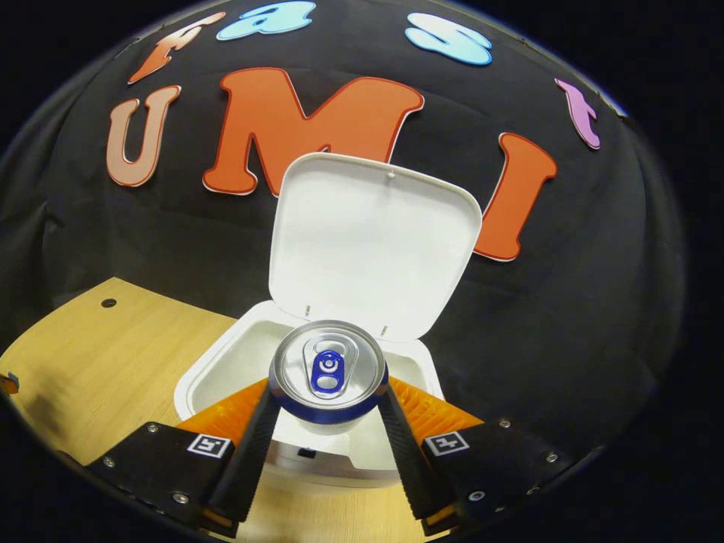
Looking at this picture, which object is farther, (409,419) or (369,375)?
(369,375)

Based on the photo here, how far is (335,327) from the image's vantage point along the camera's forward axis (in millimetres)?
123

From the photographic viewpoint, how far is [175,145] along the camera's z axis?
31.6 cm

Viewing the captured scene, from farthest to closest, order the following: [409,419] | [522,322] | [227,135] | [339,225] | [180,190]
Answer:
[522,322], [180,190], [227,135], [339,225], [409,419]

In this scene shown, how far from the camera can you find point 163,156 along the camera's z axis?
0.325 metres

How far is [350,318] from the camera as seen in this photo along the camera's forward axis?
258mm

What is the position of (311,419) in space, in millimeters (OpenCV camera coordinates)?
(-21, 80, 94)

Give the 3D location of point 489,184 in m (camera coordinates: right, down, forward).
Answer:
(0.239, -0.179, 0.375)

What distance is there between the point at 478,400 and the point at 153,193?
1.093 metres

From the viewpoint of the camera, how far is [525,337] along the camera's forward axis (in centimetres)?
53.0

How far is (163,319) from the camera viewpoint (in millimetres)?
472

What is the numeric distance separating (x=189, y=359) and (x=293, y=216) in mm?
425

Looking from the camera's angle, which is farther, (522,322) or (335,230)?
(522,322)

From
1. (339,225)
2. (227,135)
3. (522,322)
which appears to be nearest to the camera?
(339,225)

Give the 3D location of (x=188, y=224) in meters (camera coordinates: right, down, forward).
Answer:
(-0.369, -0.122, 0.419)

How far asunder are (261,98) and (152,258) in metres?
0.533

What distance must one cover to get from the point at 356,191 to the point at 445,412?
0.645 ft

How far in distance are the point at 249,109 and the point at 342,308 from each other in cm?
39.7

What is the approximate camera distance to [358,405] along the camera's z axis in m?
0.099

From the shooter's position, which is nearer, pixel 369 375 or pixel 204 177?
pixel 369 375

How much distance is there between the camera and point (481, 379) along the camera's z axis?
60.0cm

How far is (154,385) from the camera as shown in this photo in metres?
0.257

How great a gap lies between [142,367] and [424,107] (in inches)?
28.63
